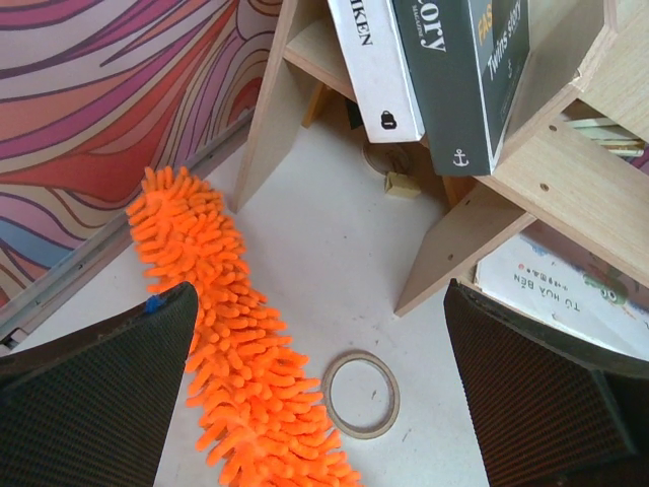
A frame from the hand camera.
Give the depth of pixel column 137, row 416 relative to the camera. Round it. approx. 10cm
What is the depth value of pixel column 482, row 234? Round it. approx. 39cm
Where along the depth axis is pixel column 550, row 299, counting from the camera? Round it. approx. 43cm
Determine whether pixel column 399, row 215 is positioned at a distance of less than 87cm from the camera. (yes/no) yes
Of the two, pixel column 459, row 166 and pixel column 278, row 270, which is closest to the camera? pixel column 459, row 166
